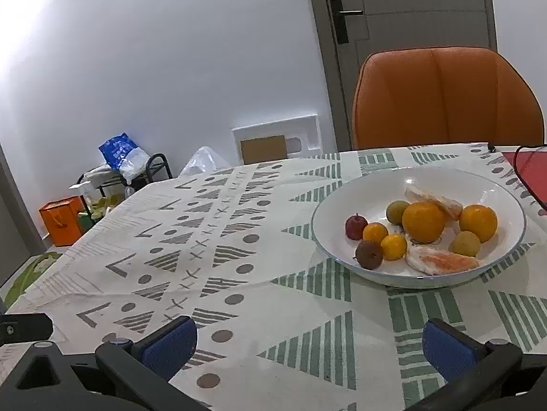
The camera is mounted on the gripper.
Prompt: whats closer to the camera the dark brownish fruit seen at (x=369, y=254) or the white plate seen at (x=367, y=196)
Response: The dark brownish fruit

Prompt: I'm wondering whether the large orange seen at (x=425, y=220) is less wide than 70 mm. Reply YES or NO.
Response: YES

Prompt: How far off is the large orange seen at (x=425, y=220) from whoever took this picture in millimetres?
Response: 319 mm

